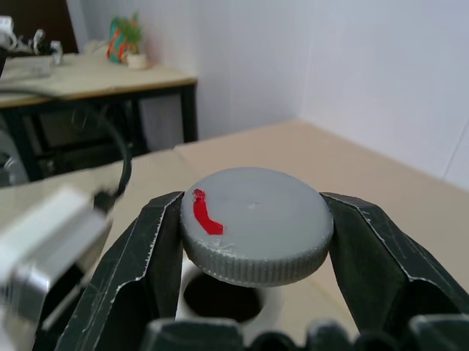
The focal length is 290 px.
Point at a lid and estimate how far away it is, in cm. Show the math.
Location: (253, 233)
Edges: (182, 227), (333, 227)
Apparent size = 333 - 182 = 151 px
Real size ~ 4.4 cm
Depth = focal length * real size / apparent size = 290 * 4.4 / 151 = 8.5 cm
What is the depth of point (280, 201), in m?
0.096
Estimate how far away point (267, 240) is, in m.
0.079
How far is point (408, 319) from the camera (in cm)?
6.2
